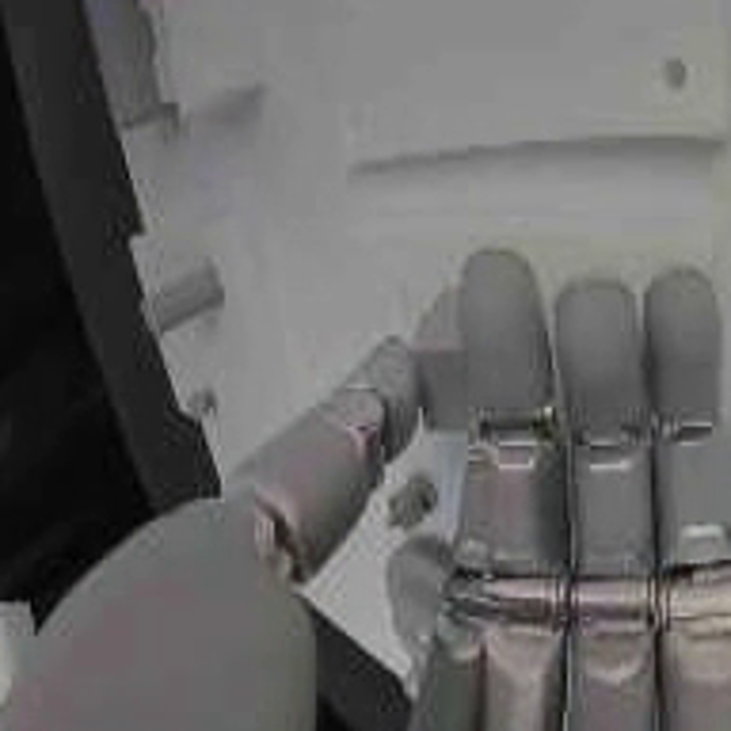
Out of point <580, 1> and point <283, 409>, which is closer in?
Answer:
Point <580, 1>.
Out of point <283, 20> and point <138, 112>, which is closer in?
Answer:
Point <283, 20>.
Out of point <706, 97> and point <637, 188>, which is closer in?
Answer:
Point <706, 97>.
